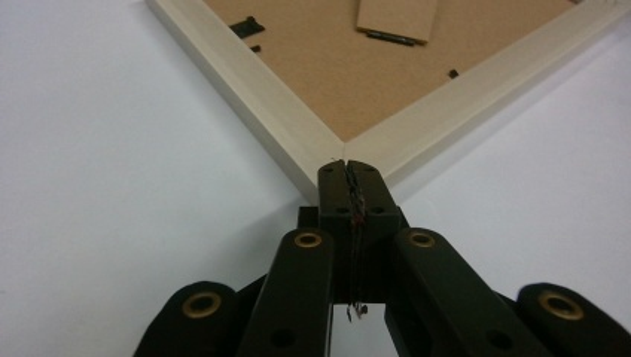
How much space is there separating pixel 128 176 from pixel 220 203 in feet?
0.151

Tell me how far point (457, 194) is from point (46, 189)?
0.186 metres

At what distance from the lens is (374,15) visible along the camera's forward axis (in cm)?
18.8

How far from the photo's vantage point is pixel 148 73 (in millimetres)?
184

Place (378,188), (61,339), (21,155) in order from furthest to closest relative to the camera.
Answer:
(21,155)
(61,339)
(378,188)

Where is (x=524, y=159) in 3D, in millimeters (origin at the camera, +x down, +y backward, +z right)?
(-10, -162, 105)

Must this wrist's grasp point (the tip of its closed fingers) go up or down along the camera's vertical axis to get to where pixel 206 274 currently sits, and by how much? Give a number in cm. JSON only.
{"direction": "down", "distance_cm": 3.0}

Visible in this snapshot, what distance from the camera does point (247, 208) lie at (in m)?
0.142

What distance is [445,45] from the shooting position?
18.7cm

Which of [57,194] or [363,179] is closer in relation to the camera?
[363,179]

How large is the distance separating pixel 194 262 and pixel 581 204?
6.90 inches

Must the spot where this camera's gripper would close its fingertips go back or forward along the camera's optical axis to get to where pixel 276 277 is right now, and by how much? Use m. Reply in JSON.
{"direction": "back", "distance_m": 0.054}

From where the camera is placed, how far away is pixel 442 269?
0.197ft

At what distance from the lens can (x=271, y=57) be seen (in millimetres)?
176

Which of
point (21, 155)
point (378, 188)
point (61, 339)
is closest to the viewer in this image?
point (378, 188)

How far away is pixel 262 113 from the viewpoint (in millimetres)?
146

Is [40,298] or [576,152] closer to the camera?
[40,298]

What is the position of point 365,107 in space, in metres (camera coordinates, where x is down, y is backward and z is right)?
(-0.034, -0.156, 0.024)

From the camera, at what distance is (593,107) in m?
0.184

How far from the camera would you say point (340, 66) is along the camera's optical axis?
173mm

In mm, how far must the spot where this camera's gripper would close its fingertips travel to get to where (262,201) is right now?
45

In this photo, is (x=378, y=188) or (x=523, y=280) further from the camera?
(x=523, y=280)

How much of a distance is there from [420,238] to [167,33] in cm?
20.6

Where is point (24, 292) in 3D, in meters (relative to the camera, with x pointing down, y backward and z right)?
(0.042, -0.120, -0.109)

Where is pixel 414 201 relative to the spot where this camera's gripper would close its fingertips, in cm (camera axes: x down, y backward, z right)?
(0.3, -3.3, 3.5)

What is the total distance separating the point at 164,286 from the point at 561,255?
0.536ft

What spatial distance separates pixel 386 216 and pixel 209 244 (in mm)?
86
